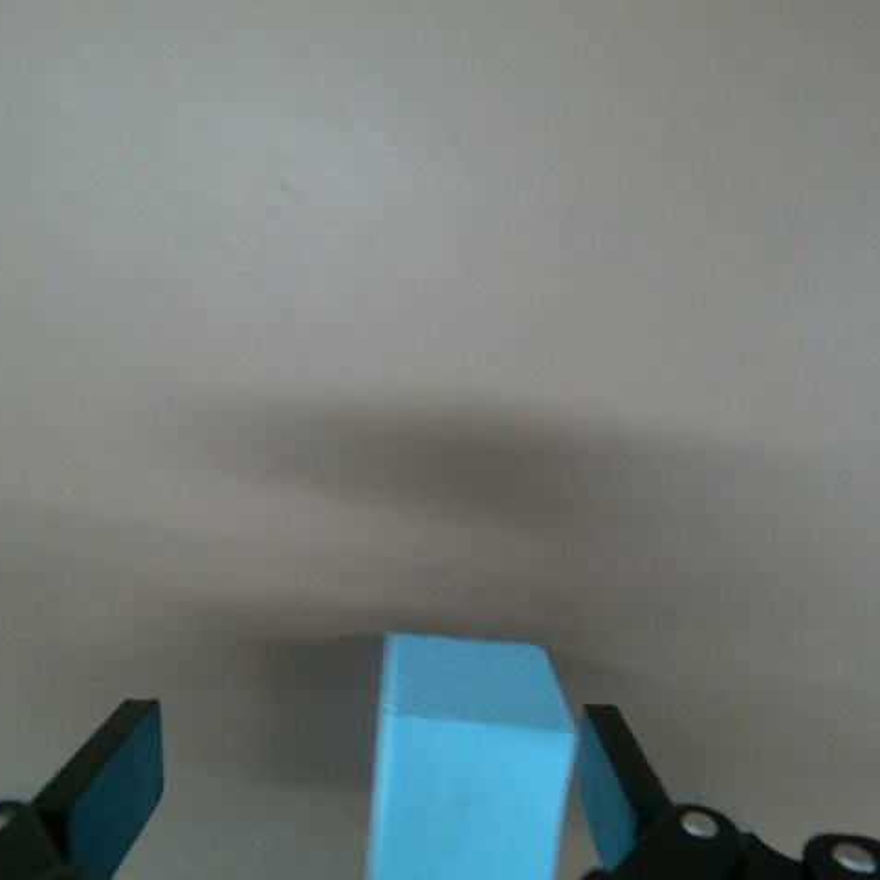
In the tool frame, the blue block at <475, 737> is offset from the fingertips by 2.7 centimetres to the right, 2.7 centimetres down and 4.1 centimetres forward.
